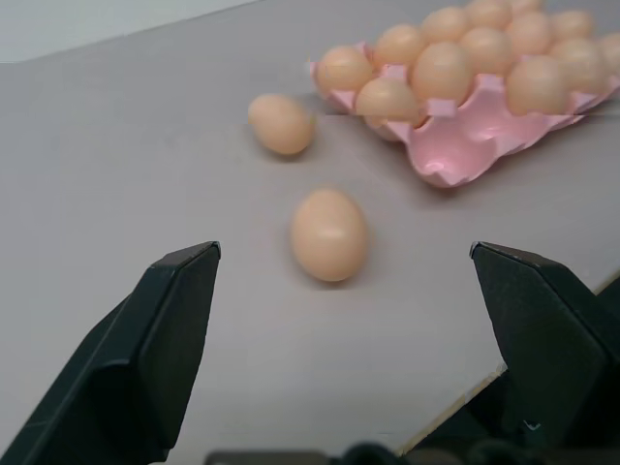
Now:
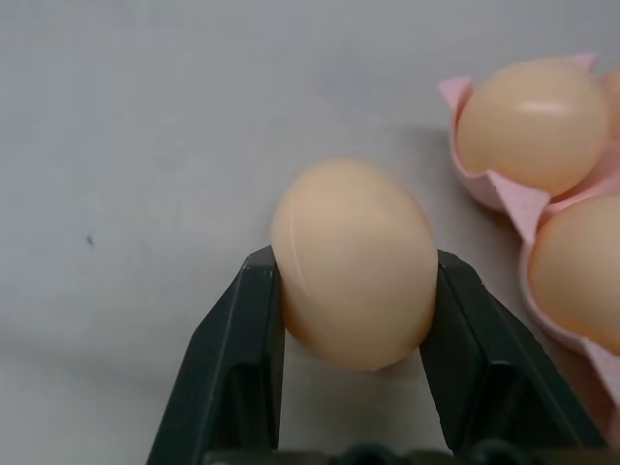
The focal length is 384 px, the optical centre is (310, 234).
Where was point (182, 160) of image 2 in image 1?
[194, 120]
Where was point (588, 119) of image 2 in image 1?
[357, 51]
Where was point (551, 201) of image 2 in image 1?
[357, 86]
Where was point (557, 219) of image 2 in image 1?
[357, 89]
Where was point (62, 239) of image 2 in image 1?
[152, 160]
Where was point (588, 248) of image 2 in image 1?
[363, 90]
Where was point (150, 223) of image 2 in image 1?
[190, 145]
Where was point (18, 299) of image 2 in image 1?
[145, 182]
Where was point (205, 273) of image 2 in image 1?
[223, 155]
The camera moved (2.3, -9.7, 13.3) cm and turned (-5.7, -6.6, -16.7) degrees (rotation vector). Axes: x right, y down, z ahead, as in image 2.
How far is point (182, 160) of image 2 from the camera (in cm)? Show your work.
In image 1: (194, 120)
Lens distortion: small
Corrected for the turn = (194, 120) rotated by (5.7, 6.6, 16.7) degrees = (280, 58)
Disparity in y = 58 - 160 = -102 px
Pixels from centre = 58 - 234 = -176 px
Depth = (focal length * move down - pixels from centre * move ahead) / disparity = (384 * (-9.7) - (-176) * 13.3) / (-102) = (-3724.8 - (-2340.8)) / (-102) = -1384 / (-102) = 13.6 cm
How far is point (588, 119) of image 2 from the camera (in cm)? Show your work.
In image 1: (357, 51)
Lens distortion: small
Corrected for the turn = (357, 51) rotated by (5.7, 6.6, 16.7) degrees = (467, 26)
Disparity in x = 467 - 588 = -121 px
Pixels from centre = 467 - 310 = 157 px
Depth = (focal length * move right - pixels from centre * move ahead) / disparity = (384 * 2.3 - 157 * 13.3) / (-121) = (883.2 - 2088.1) / (-121) = -1204.9 / (-121) = 10.0 cm
